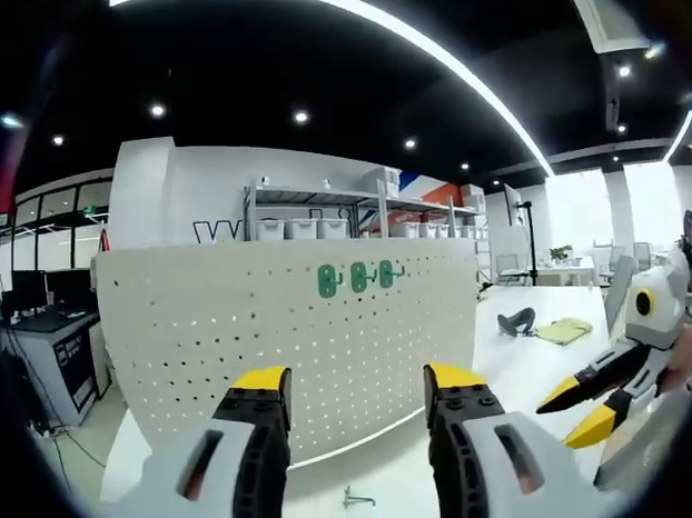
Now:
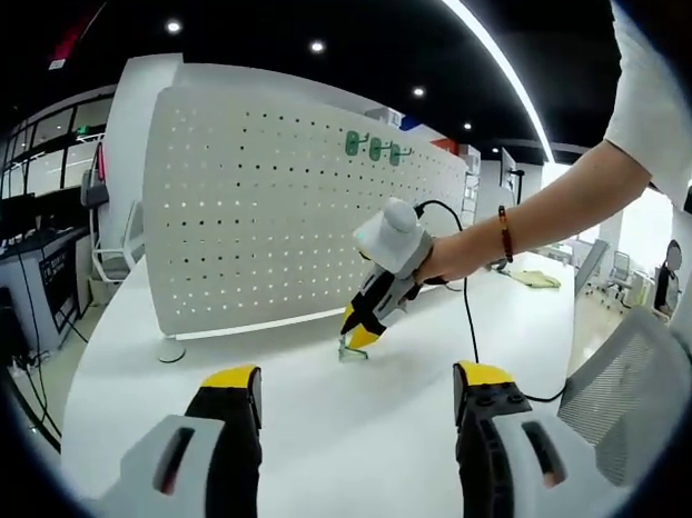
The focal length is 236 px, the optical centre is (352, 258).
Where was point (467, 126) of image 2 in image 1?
[465, 166]
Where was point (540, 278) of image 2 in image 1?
[569, 327]
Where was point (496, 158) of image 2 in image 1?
[500, 190]
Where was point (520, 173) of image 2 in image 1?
[527, 205]
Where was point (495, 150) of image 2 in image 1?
[496, 182]
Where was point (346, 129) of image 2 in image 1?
[318, 266]
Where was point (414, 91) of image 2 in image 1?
[405, 144]
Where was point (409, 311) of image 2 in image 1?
hidden
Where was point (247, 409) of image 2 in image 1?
on the gripper
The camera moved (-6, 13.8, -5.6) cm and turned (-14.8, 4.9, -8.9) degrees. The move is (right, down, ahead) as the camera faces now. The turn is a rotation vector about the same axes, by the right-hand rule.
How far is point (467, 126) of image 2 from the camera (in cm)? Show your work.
Match in image 1: (465, 166)
Lens distortion: too large to triangulate
Depth ≈ 365.0 cm
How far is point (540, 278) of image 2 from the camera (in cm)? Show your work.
Match in image 1: (569, 327)
Lens distortion: too large to triangulate
Depth ≈ 76.5 cm
